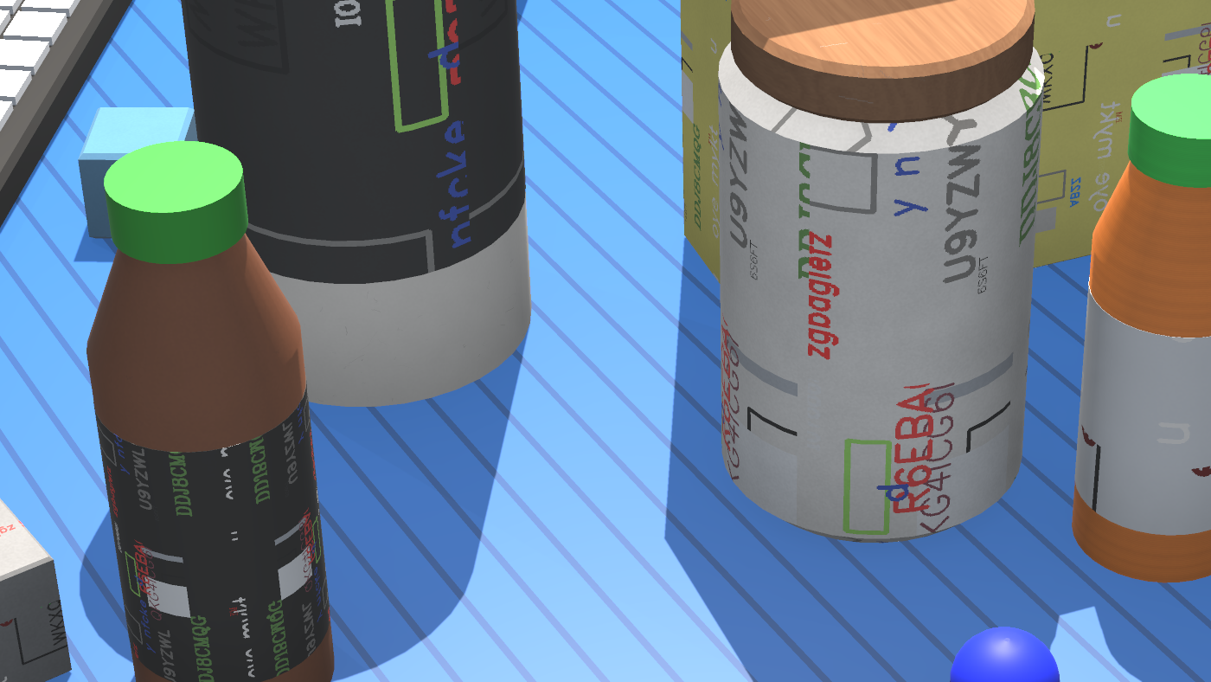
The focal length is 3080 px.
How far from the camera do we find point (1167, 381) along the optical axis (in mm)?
731

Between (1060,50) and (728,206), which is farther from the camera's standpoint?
(1060,50)

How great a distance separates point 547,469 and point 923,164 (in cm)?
15.2

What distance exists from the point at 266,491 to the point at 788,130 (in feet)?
0.481

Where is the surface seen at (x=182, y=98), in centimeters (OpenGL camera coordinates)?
(-13.4, 7.7, -97.9)

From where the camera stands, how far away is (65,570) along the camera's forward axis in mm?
781

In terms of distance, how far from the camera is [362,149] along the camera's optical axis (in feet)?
2.596

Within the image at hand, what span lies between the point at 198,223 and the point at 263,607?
0.100 meters

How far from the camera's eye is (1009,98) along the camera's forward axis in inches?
28.41

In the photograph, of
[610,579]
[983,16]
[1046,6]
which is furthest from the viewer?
[1046,6]

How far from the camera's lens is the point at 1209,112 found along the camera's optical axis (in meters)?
0.710

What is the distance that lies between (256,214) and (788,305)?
154 millimetres

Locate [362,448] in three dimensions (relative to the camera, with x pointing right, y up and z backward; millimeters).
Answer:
(-65, -29, -821)

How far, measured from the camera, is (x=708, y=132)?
0.860 meters

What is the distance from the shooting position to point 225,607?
2.315 ft

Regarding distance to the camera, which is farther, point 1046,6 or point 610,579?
point 1046,6

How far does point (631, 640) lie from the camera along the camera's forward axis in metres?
0.752
